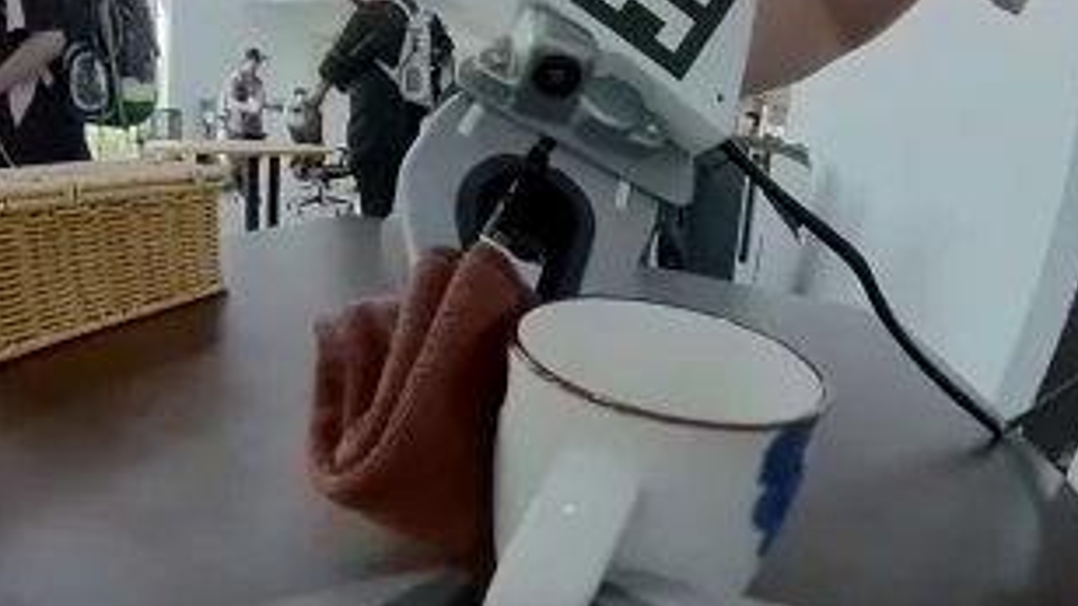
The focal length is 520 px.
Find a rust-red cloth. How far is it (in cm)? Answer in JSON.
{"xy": [411, 376], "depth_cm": 11.6}
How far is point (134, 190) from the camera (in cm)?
31.3
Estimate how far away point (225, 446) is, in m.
0.215
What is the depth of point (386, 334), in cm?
14.0
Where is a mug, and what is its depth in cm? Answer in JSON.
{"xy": [652, 425], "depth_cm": 10.2}
